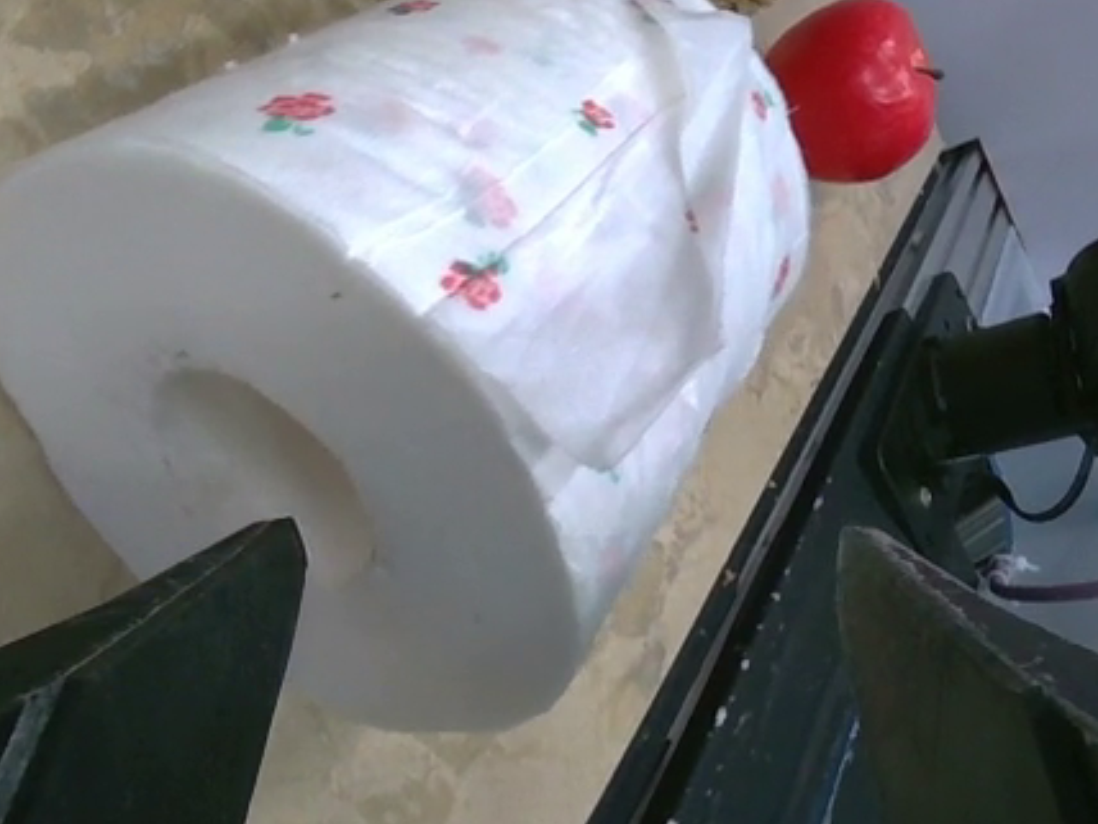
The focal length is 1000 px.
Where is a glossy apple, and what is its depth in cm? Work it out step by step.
Location: (853, 70)
Edges: (829, 5), (891, 171)
Size in pixels = sqrt((891 - 829)**2 + (171 - 5)**2) = 177 px
Physical size ~ 7.4 cm
Depth = focal length * physical size / size in pixels = 1000 * 7.4 / 177 = 41.8 cm
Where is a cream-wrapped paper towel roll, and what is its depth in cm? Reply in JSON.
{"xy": [427, 286], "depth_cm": 12.0}
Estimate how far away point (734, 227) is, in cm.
17.5
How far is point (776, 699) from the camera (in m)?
0.338
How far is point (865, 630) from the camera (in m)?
0.130
